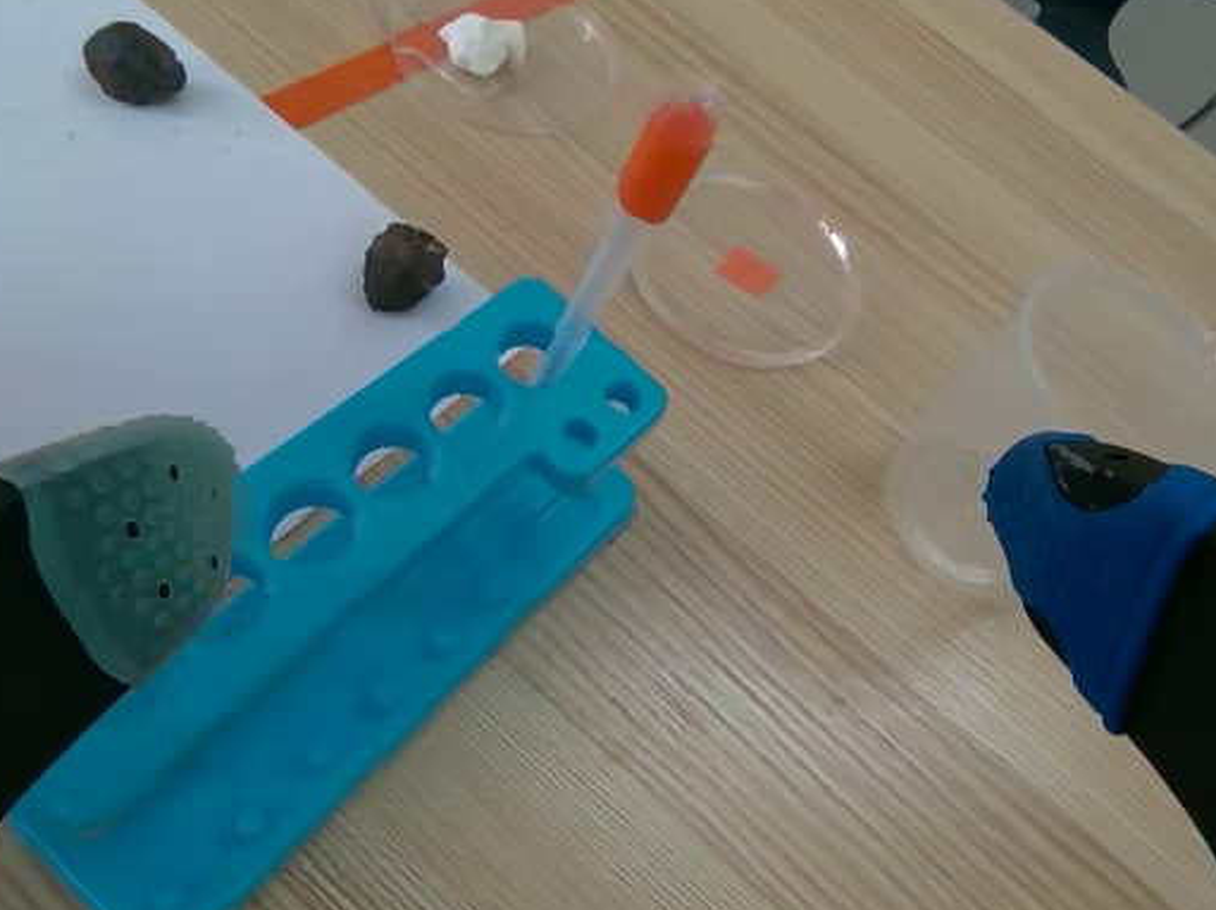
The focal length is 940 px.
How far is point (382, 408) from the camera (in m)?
0.208
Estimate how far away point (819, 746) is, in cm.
27.5
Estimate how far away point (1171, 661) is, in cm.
8.7
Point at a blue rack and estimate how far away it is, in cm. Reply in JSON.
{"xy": [220, 765], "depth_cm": 21.2}
